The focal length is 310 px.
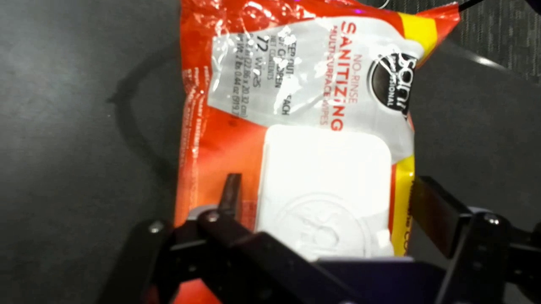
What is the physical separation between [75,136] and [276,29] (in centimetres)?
12.7

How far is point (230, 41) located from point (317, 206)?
0.093 m

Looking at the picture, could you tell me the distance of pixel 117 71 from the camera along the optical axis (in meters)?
0.180

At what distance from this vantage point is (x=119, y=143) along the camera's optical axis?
0.595ft

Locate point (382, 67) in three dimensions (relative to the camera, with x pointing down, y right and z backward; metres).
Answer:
(-0.042, 0.055, -0.154)

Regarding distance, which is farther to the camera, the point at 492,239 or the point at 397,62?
the point at 397,62

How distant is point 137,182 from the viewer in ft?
0.604

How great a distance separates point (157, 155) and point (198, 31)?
7.6 cm

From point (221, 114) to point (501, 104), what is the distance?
0.227 metres

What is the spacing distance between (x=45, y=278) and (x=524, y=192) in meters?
0.346

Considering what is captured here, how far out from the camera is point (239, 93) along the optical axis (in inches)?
6.12

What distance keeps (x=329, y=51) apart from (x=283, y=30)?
0.025 m

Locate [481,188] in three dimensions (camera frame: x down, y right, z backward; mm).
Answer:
(28, 166, -244)

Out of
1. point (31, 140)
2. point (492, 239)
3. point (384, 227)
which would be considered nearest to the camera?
point (492, 239)

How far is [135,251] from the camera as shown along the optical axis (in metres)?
0.094

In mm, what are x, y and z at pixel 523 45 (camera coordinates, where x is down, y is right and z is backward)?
(-455, 1077, -1327)

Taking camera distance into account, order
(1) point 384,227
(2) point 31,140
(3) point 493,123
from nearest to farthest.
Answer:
(1) point 384,227
(2) point 31,140
(3) point 493,123

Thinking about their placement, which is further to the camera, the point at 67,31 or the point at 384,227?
the point at 67,31

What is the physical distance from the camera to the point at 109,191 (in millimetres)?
181

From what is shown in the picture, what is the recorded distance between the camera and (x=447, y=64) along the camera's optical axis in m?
0.233

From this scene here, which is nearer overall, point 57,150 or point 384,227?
point 384,227

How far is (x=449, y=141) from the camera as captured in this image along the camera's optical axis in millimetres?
236

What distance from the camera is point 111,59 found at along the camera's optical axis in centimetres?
17.9
